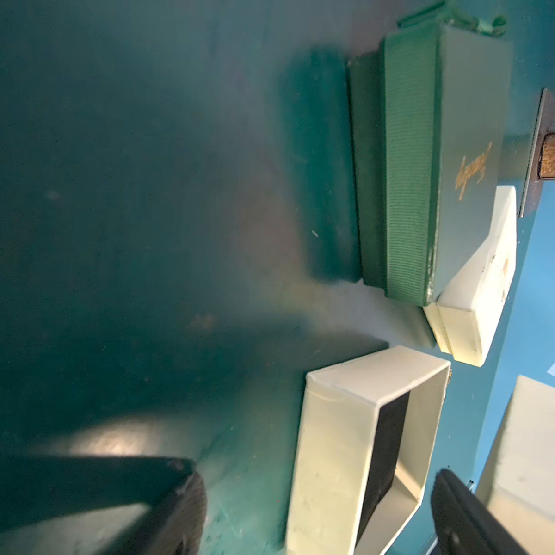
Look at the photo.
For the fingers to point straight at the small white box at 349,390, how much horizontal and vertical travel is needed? 0.5 inches right, 0.2 inches up
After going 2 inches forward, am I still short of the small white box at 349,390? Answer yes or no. no
